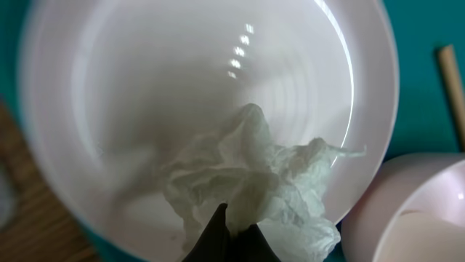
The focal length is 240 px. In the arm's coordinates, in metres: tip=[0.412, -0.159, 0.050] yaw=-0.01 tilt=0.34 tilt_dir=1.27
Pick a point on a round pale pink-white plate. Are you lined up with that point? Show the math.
Round pale pink-white plate: pixel (145, 87)
Going straight down, the gripper lands at: (228, 200)
Error right in the picture ≈ -0.043 m
Error up in the picture ≈ 0.052 m
Picture right, in the arm's axes = (cos(yaw), sin(yaw)) = (cos(-0.01), sin(-0.01)) = (1.000, -0.010)
Picture up, in the arm's axes = (-sin(yaw), cos(yaw)) = (0.010, 1.000)
Move = error right · picture right + error up · picture up = -0.043 · (1.000, -0.010) + 0.052 · (0.010, 1.000) = (-0.042, 0.052) m
Goal = tip + move = (0.412, -0.159) + (-0.042, 0.052) = (0.370, -0.107) m
Distance to move = √((-0.042)² + 0.052²) = 0.067 m
Lined up (within 0.02 m)? 0.067 ≥ 0.02, so no
